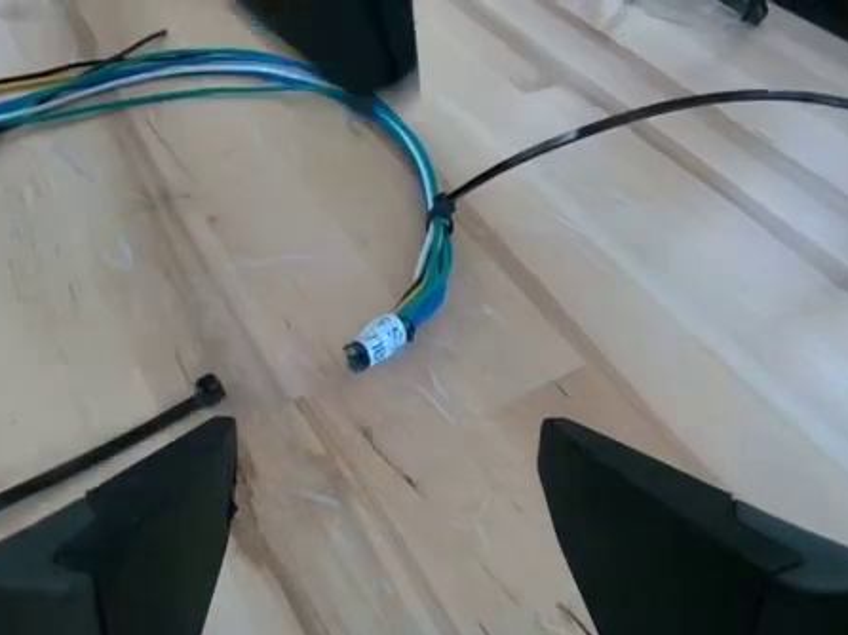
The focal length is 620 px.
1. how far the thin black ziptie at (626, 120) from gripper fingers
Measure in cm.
25.8 centimetres away.
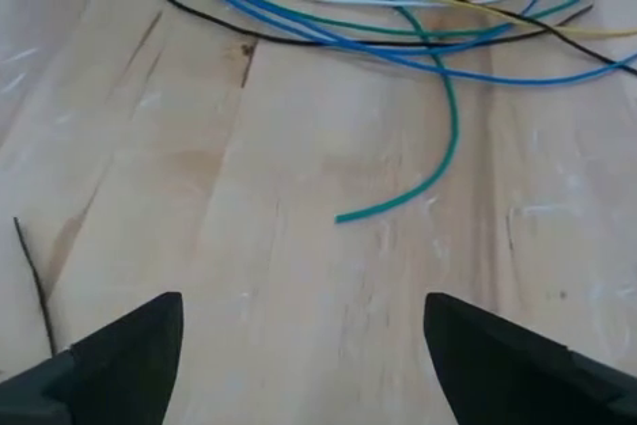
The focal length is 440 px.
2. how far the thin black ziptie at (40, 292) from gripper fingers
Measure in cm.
10.0 centimetres away.
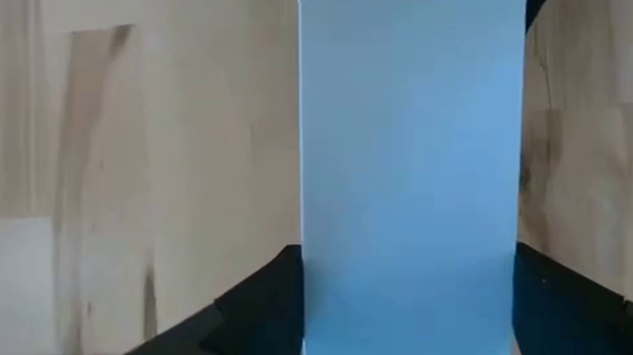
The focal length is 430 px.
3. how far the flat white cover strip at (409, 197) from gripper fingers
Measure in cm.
2.6 centimetres away.
